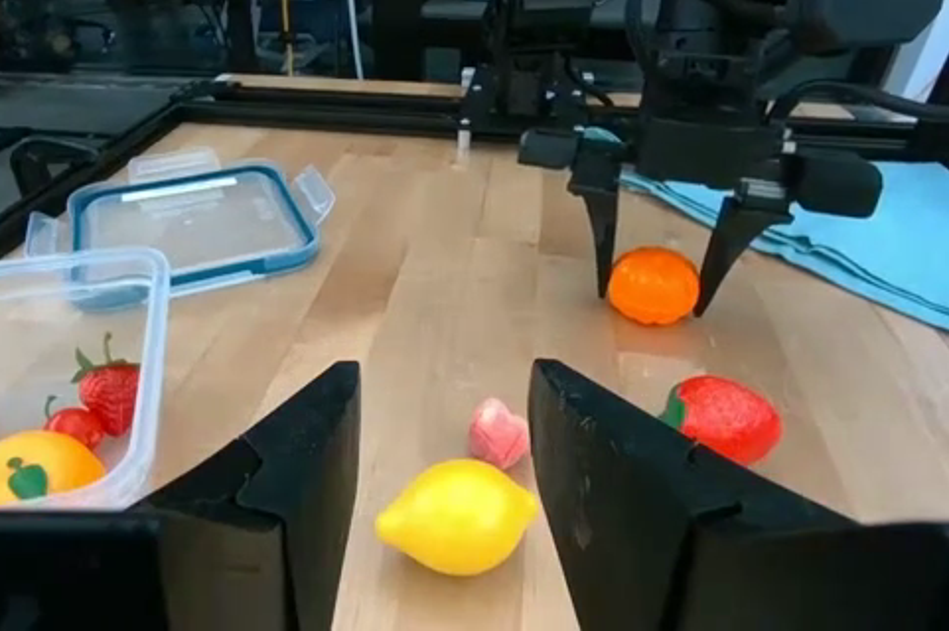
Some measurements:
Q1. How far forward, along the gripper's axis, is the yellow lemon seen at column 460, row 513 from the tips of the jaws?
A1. 9.8 centimetres.

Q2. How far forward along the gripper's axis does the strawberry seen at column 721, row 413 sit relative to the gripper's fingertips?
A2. 14.3 centimetres.

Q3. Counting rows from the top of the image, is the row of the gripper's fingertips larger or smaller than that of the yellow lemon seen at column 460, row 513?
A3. Smaller.

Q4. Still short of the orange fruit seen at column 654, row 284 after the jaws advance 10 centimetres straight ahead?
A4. Yes.

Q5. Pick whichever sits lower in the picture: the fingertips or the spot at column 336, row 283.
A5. The fingertips.

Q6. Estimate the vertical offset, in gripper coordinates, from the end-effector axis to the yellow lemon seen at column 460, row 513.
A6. Down by 10.7 centimetres.

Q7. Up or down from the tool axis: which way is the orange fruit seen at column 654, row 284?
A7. Down.

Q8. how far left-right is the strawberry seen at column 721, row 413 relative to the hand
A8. Right by 13.2 centimetres.

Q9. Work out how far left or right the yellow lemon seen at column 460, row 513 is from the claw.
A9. Right by 1.6 centimetres.

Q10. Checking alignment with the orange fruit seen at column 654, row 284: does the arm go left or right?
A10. Right.

